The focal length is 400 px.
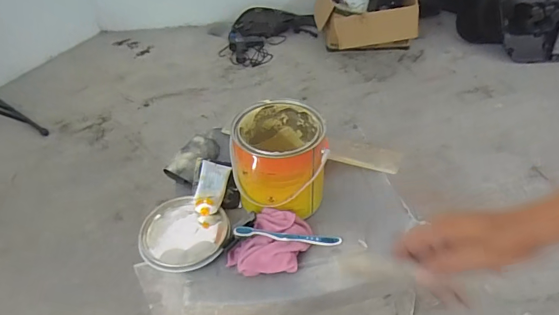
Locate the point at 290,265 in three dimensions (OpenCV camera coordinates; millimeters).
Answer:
(17, 172, 636)

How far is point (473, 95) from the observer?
1698 mm

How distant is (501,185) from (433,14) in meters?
1.021

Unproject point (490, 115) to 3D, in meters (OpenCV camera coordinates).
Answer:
(0.852, -0.169, 1.605)

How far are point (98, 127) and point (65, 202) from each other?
0.382 meters

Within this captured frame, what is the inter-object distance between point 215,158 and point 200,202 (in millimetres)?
172

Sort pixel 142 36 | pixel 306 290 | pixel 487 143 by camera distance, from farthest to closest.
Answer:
pixel 142 36, pixel 487 143, pixel 306 290

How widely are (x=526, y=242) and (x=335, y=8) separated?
1.610 m

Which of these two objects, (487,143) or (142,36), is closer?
(487,143)

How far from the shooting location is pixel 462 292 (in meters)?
0.388

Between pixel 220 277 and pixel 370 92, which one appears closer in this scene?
pixel 220 277

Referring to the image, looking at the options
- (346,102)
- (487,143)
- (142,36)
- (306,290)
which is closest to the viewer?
(306,290)

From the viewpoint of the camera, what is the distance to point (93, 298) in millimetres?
1090

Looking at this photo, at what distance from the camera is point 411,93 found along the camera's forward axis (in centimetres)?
168.4

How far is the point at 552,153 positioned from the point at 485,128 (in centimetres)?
23.8

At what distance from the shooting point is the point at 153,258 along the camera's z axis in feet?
2.098

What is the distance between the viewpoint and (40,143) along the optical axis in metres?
1.568

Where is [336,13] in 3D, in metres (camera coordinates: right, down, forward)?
(0.256, -0.650, 1.797)

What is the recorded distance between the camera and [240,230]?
61.1 cm

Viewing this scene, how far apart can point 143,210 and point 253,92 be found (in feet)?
2.357

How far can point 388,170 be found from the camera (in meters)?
0.784

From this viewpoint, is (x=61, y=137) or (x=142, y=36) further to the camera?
(x=142, y=36)

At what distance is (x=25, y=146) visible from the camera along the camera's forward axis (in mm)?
1538
